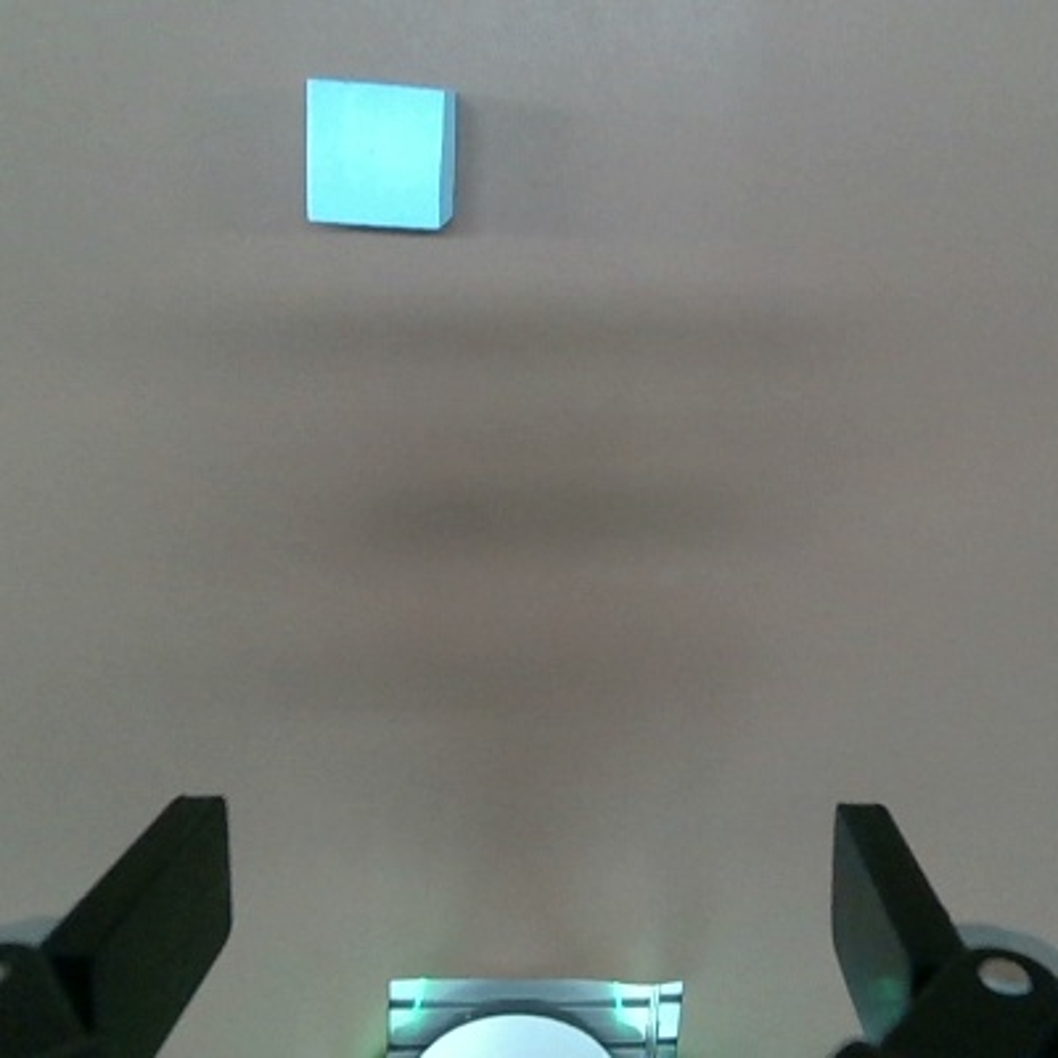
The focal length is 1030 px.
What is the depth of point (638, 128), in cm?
51.5
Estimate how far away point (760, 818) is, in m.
0.657
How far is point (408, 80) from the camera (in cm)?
50.3
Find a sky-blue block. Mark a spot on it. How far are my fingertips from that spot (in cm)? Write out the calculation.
Where the fingertips would meet: at (536, 822), depth ≈ 16.4 cm
Sky-blue block: at (376, 138), depth ≈ 45.5 cm
Forward = object depth − fingertip depth = 45.5 − 16.4 = 29.1 cm
Right of the fingertips ≈ -8.9 cm
Down from the fingertips ≈ -19.4 cm
Total distance = √(forward² + right² + down²) = √(29.1² + (-8.9)² + (-19.4)²) = 36.1 cm
